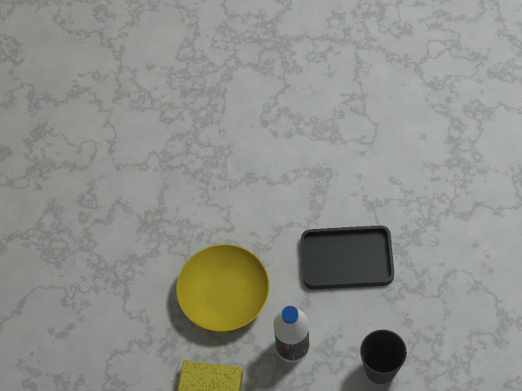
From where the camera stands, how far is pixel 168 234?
7.172 ft

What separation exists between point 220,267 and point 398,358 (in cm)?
40.4

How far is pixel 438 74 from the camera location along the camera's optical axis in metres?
2.321

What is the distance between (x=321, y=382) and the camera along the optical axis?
2.029m

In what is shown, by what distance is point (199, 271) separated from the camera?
212.7cm

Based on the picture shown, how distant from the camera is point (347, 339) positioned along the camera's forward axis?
206.5 cm

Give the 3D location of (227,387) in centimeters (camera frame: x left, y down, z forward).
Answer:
(6.2, 36.3, 199.6)

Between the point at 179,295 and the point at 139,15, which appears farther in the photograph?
the point at 139,15

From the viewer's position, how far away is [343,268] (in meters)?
2.128

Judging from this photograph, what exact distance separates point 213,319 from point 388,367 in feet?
1.165

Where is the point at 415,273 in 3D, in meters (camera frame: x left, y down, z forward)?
(-0.310, 0.156, 2.118)

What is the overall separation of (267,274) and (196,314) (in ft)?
0.525

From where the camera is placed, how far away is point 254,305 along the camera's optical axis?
6.857 feet

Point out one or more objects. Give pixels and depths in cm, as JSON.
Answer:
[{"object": "tray", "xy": [347, 257], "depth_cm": 213.7}, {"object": "bowl", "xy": [223, 287], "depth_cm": 212.3}]

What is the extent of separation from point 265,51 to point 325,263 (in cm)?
53.3

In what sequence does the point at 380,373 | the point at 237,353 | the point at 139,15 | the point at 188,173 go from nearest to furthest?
1. the point at 380,373
2. the point at 237,353
3. the point at 188,173
4. the point at 139,15

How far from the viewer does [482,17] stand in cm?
238.1

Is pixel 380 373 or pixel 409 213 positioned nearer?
pixel 380 373
